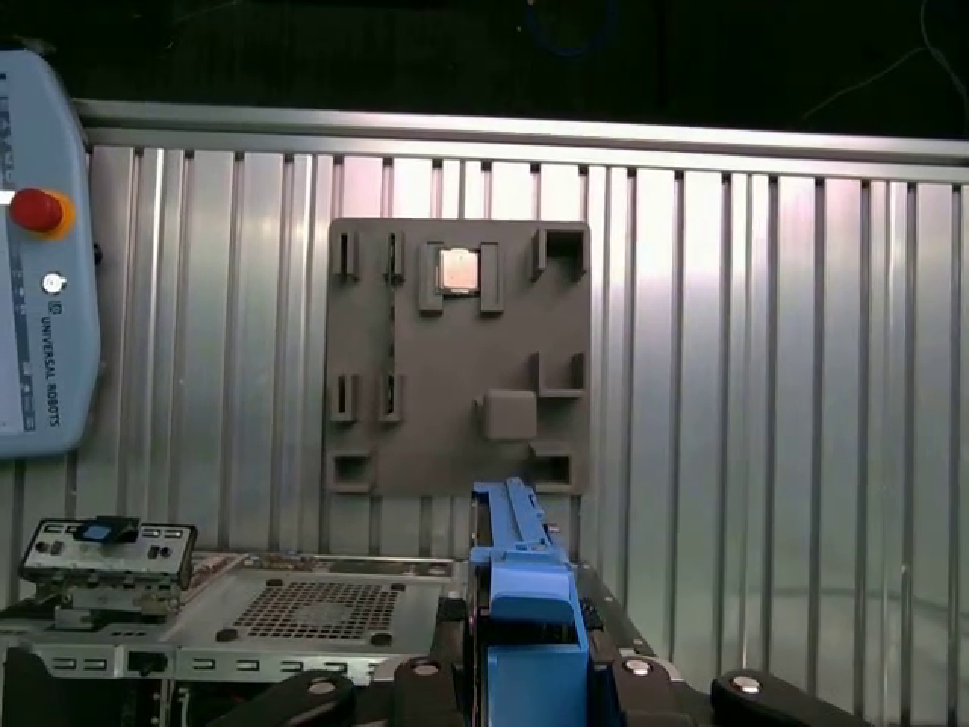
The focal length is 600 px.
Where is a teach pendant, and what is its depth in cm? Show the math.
Position in the image: (46, 258)
Endpoints: (49, 67), (49, 455)
Span in pixels = 455 - 67 = 388 px
Physical span: about 28.2 cm
Distance = focal length * physical span / span in pixels = 600 * 28.2 / 388 = 43.6 cm
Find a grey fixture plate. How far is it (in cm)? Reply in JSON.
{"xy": [454, 426], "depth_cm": 46.6}
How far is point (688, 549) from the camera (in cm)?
48.1
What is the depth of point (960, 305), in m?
0.497
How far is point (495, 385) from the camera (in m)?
0.468
